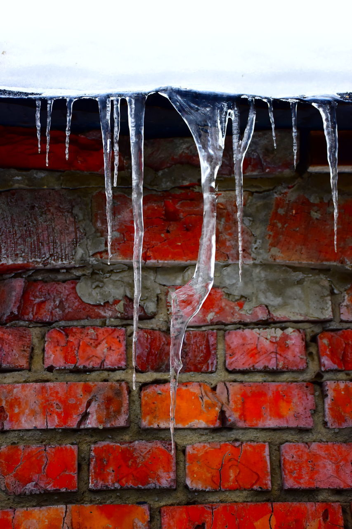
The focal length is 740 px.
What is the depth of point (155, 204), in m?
1.158
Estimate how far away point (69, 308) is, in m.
1.137
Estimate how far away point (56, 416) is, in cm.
108.7
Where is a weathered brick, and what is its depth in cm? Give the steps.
Pixel: (171, 226)
Edge pixels: (93, 221), (250, 234)
Span in pixels = √((250 − 93)² + (234 − 221)²) = 158 px
True span ≈ 24.5 cm
Distance from the camera = focal length × true span / span in pixels = 740 × 24.5 / 158 = 114.7 cm
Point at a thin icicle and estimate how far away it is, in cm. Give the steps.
Pixel: (201, 278)
Edge pixels: (173, 450), (207, 98)
Span in pixels = √((207 − 173)² + (450 − 98)²) = 354 px
True span ≈ 47.9 cm
Distance from the camera = focal length × true span / span in pixels = 740 × 47.9 / 354 = 100.1 cm
